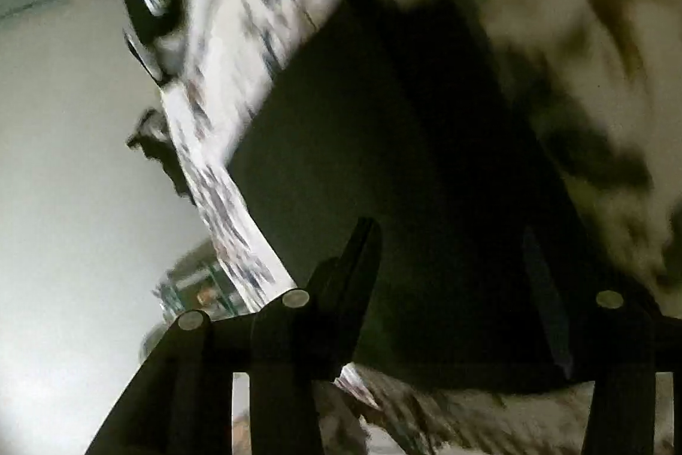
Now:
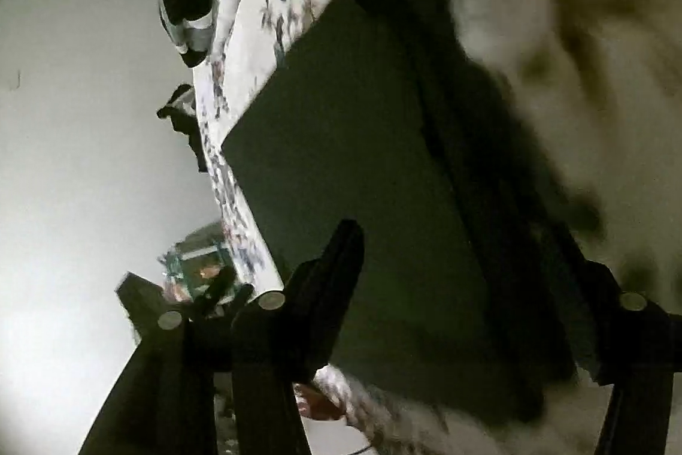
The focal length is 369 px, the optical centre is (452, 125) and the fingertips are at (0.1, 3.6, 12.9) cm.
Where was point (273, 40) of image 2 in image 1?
[261, 48]
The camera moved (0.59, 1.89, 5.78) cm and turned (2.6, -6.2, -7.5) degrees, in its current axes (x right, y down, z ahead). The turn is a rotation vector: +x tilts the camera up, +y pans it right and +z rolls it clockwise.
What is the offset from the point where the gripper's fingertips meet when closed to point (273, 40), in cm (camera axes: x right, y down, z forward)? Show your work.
Same point in image 1: (261, 48)
Lens distortion: too large to triangulate
Depth ≈ 30.1 cm
Right of the camera ≈ -16.3 cm
Down from the camera ≈ -7.7 cm
From the fingertips = (right, down, depth) − fingertips = (-16.3, -7.7, 30.1) − (0.1, 3.6, 12.9) = (-16.4, -11.3, 17.2) cm
Between the fingers? no
